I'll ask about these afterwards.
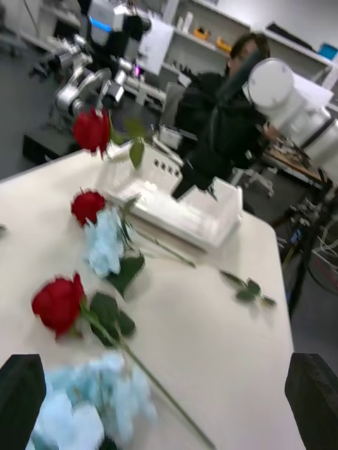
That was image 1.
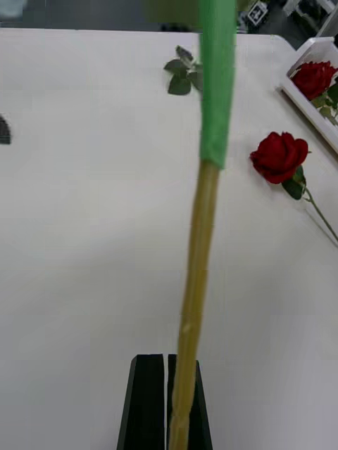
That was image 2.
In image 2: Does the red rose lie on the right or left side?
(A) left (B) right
B
